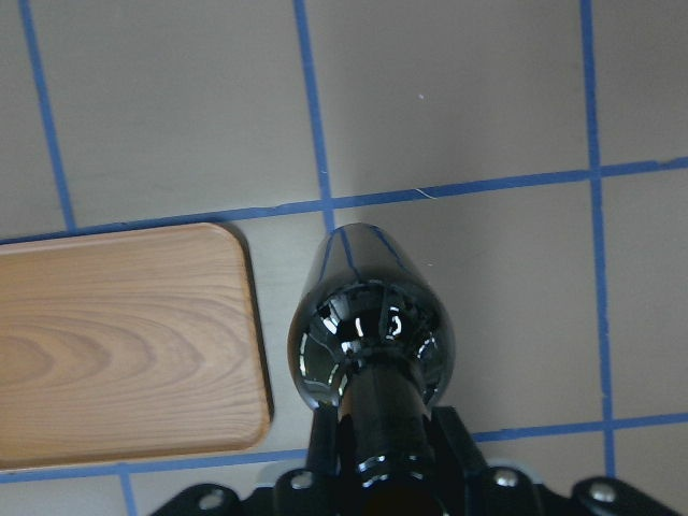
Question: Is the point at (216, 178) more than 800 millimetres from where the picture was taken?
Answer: no

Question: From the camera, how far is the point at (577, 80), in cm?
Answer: The depth is 43.5 centimetres.

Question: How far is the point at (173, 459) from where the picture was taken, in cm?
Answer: 50.2 centimetres.

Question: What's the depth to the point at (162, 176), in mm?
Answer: Estimated at 461 millimetres.

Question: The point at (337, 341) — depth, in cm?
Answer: Close to 19.4 centimetres.

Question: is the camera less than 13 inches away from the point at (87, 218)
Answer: no

